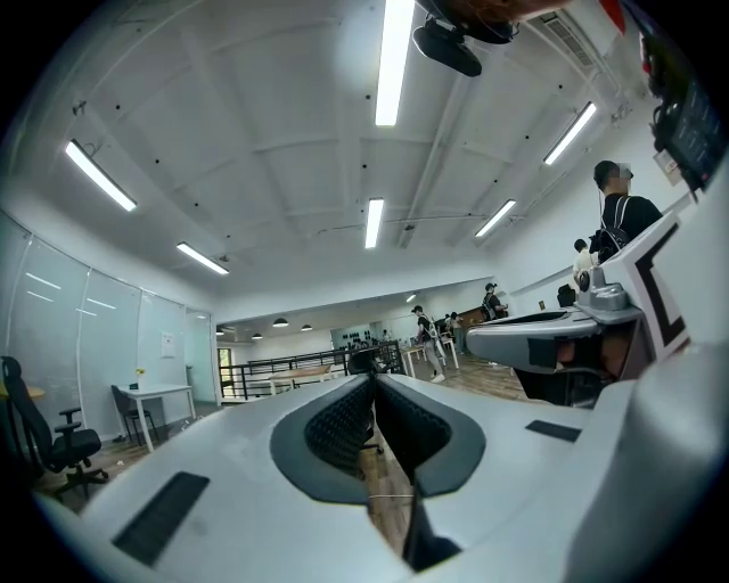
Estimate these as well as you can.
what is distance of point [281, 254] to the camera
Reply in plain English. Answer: Depth: 4.16m.
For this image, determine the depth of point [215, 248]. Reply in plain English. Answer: About 2.95m.
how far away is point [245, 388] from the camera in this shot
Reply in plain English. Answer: 3.30m or so.
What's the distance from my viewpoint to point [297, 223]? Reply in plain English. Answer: 3.30m.
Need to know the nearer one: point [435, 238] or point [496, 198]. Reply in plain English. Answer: Closer: point [496, 198]
